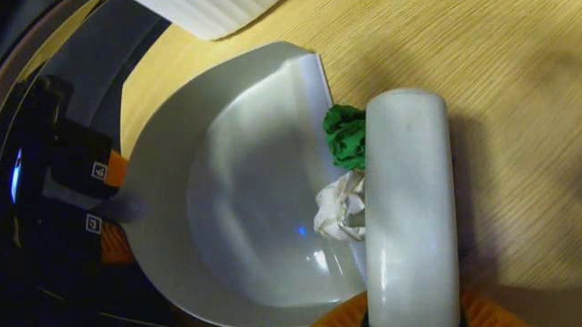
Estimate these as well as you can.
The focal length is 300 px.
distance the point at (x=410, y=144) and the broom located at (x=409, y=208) 1.1 inches.
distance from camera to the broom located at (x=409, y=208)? 4.0 inches.
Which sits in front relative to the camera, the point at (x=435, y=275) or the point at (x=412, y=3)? The point at (x=435, y=275).
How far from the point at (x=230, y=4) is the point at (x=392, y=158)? 10.9 inches.
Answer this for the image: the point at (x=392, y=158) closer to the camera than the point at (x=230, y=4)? Yes.
